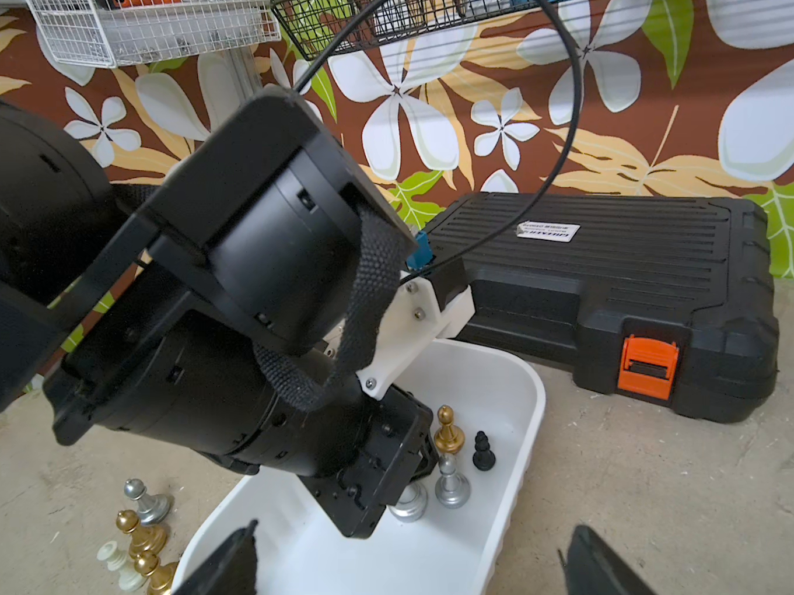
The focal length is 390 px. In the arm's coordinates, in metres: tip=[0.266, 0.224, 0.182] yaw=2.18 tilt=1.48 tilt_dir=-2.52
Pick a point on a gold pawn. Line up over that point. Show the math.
Gold pawn: at (448, 436)
Where the gripper would land: below the picture
Error right in the picture: about 0.004 m
Error up in the picture: about 0.172 m
Picture right, in the arm's axes = (cos(yaw), sin(yaw)) = (cos(2.18), sin(2.18)) = (-0.572, 0.820)
Picture up, in the arm's axes = (-sin(yaw), cos(yaw)) = (-0.820, -0.572)
Move = error right * picture right + error up * picture up = 0.004 * (-0.572, 0.820) + 0.172 * (-0.820, -0.572) = (-0.143, -0.095) m
New position = tip + move = (0.266, 0.224) + (-0.143, -0.095) = (0.123, 0.129) m
Length of the move = sqrt((-0.143)^2 + (-0.095)^2) = 0.172 m
Lined up to begin with (within 0.02 m)? 0.172 >= 0.02, so no
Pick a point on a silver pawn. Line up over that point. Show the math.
Silver pawn: at (152, 504)
Where the gripper would land: below the picture
Error right in the picture: about -0.243 m
Error up in the picture: about 0.145 m
Picture right, in the arm's axes = (cos(yaw), sin(yaw)) = (cos(2.18), sin(2.18)) = (-0.572, 0.820)
Picture up, in the arm's axes = (-sin(yaw), cos(yaw)) = (-0.820, -0.572)
Move = error right * picture right + error up * picture up = -0.243 * (-0.572, 0.820) + 0.145 * (-0.820, -0.572) = (0.020, -0.282) m
New position = tip + move = (0.266, 0.224) + (0.020, -0.282) = (0.286, -0.058) m
Length of the move = sqrt(0.020^2 + (-0.282)^2) = 0.283 m
Lined up to begin with (within 0.02 m)? 0.283 >= 0.02, so no
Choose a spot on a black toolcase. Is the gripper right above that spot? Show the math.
Black toolcase: at (642, 303)
Where the gripper would land: below the picture
Error right in the picture: about 0.170 m
Error up in the picture: about 0.221 m
Picture right, in the arm's axes = (cos(yaw), sin(yaw)) = (cos(2.18), sin(2.18)) = (-0.572, 0.820)
Picture up, in the arm's axes = (-sin(yaw), cos(yaw)) = (-0.820, -0.572)
Move = error right * picture right + error up * picture up = 0.170 * (-0.572, 0.820) + 0.221 * (-0.820, -0.572) = (-0.278, 0.013) m
New position = tip + move = (0.266, 0.224) + (-0.278, 0.013) = (-0.012, 0.237) m
Length of the move = sqrt((-0.278)^2 + 0.013^2) = 0.278 m
Lined up (within 0.02 m)? 0.278 >= 0.02, so no
